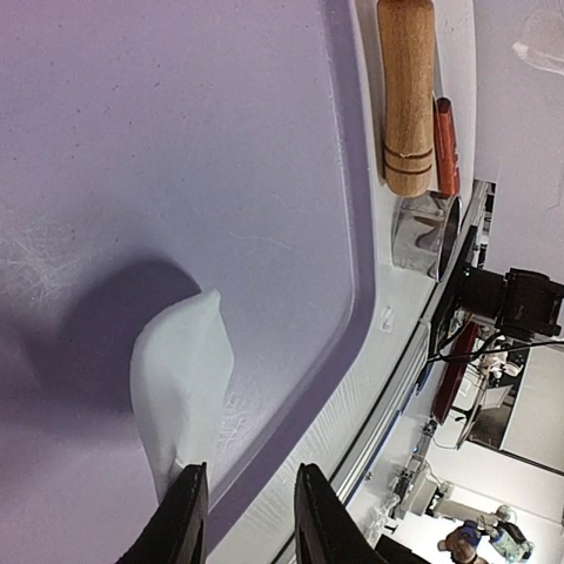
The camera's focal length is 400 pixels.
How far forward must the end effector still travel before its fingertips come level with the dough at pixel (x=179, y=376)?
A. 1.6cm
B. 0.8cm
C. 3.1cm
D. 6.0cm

C.

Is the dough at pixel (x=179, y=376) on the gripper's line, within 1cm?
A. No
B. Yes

A.

